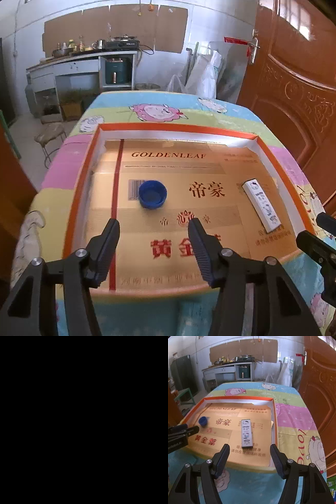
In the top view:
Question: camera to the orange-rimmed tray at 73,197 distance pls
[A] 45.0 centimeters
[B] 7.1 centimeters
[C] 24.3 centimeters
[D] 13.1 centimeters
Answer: [D]

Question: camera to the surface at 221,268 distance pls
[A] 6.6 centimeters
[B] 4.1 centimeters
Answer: [A]

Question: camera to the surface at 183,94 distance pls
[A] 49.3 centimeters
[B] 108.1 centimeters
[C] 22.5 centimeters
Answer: [A]

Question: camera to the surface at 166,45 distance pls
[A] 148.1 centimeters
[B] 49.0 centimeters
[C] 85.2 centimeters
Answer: [A]

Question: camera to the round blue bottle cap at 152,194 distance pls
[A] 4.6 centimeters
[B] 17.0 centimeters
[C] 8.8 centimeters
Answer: [B]

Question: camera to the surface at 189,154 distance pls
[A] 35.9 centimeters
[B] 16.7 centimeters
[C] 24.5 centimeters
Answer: [C]

